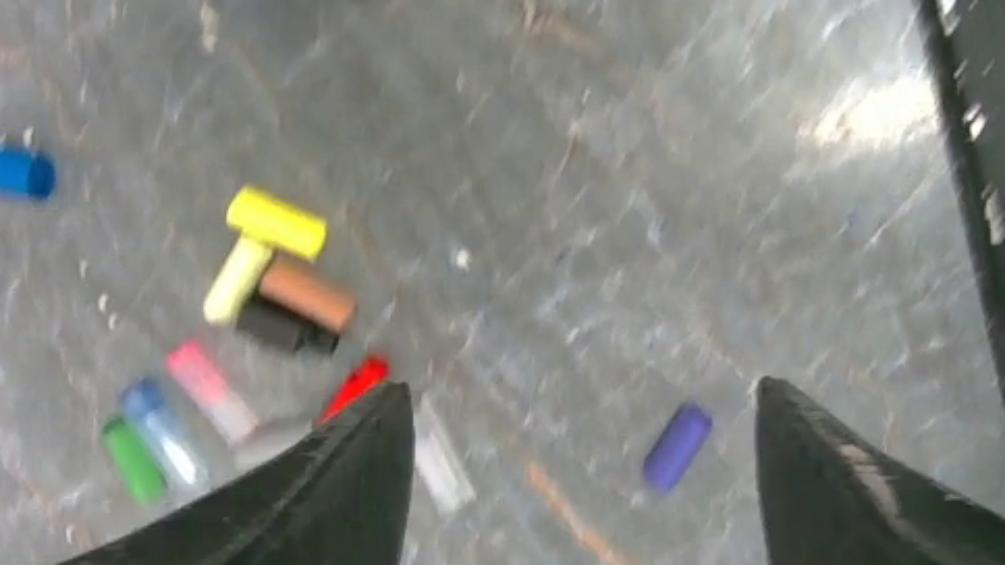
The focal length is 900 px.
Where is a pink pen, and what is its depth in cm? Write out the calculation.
Pixel: (192, 366)
Edges: (177, 347), (243, 435)
Span in the image = √((243 − 177)² + (435 − 347)²) = 110 px
Real span ≈ 3.9 cm
Distance from the camera = focal length × real span ÷ span in the image = 900 × 3.9 ÷ 110 = 31.9 cm
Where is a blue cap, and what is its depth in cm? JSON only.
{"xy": [13, 171], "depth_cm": 29.1}
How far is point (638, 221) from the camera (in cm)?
29.5
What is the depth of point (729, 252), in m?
0.30
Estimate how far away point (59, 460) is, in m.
0.34
